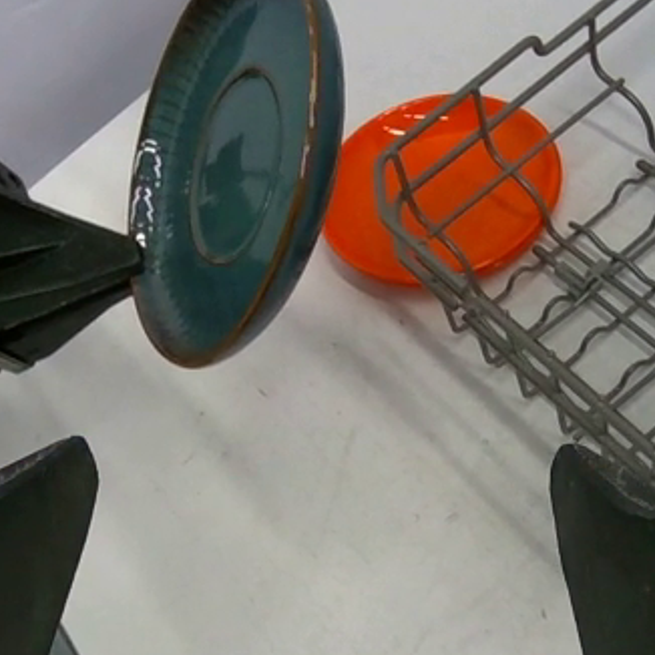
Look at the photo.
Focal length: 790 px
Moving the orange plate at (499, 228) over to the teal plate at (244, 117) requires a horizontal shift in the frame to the left.
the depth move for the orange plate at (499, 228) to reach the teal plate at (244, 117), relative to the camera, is closer
